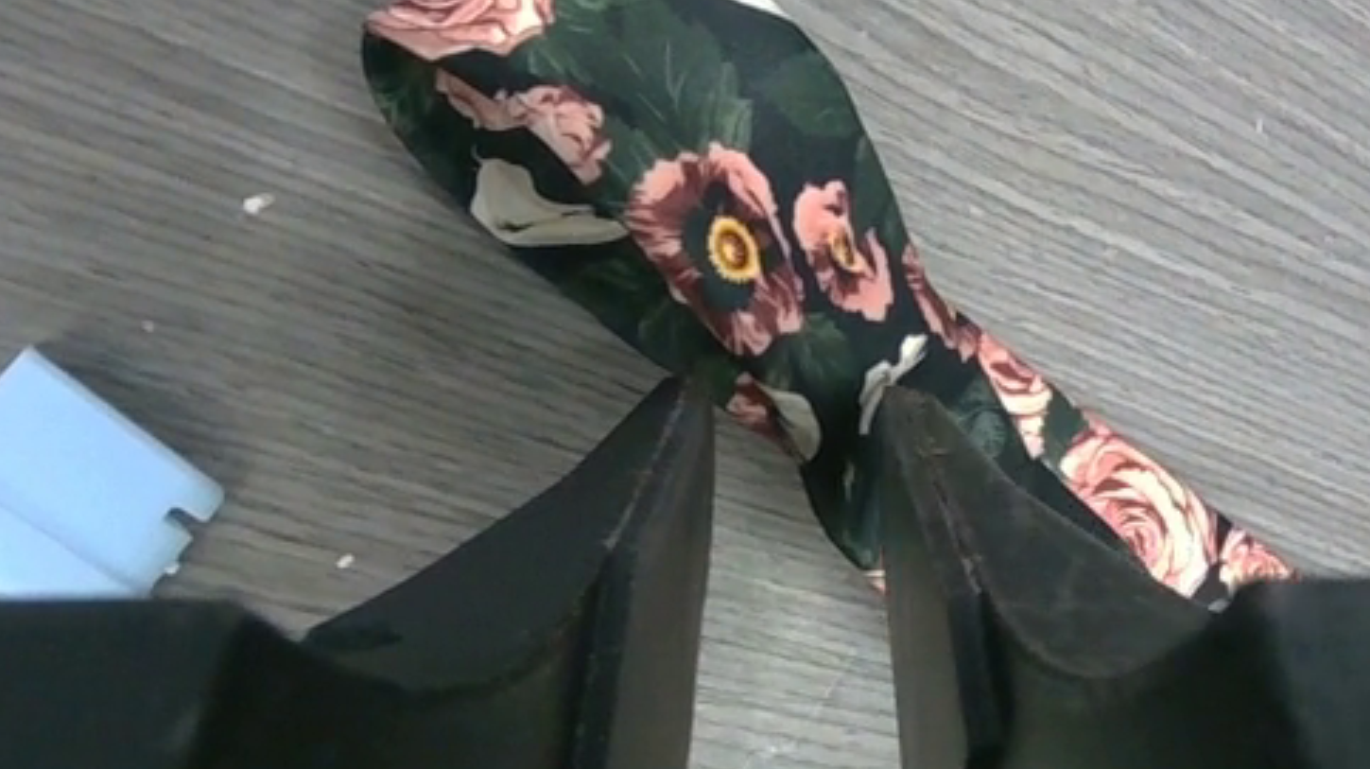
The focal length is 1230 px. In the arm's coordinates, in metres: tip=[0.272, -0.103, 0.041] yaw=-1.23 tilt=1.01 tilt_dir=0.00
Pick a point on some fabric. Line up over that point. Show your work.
Fabric: at (614, 103)
Spot straight below the gripper: (765, 417)
Gap right in the picture: about -0.022 m
Gap up in the picture: about 0.037 m
Picture right, in the arm's axes = (cos(yaw), sin(yaw)) = (cos(-1.23), sin(-1.23)) = (0.334, -0.942)
Picture up, in the arm's axes = (-sin(yaw), cos(yaw)) = (0.942, 0.334)
Move = gap right * picture right + gap up * picture up = -0.022 * (0.334, -0.942) + 0.037 * (0.942, 0.334) = (0.028, 0.033) m
Target = tip + move = (0.272, -0.103) + (0.028, 0.033) = (0.300, -0.070) m
Distance to move = sqrt(0.028^2 + 0.033^2) = 0.043 m
Lined up to begin with (within 0.02 m)? 0.043 >= 0.02, so no
